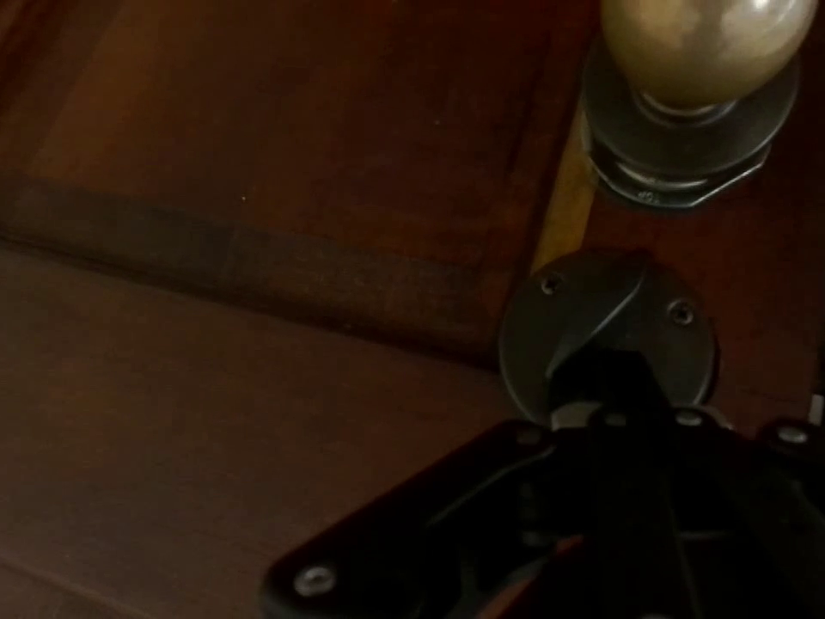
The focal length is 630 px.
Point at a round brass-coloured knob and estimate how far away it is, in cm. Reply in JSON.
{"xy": [698, 50], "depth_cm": 15.2}
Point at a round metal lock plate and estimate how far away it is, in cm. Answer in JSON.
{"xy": [660, 327], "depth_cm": 17.9}
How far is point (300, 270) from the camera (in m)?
0.235
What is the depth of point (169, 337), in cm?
21.8
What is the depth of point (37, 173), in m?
0.273
